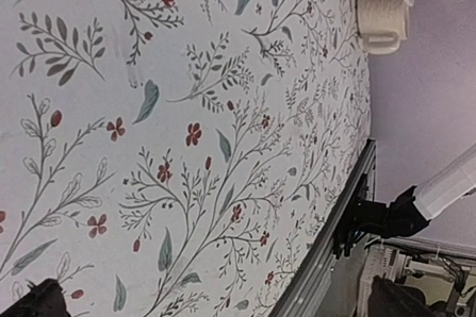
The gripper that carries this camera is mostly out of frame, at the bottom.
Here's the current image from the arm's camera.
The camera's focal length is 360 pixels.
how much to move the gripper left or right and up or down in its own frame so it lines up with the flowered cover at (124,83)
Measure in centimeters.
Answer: left: 5.2 centimeters and up: 2.1 centimeters
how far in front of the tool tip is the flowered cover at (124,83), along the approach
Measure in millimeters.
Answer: 123 millimeters
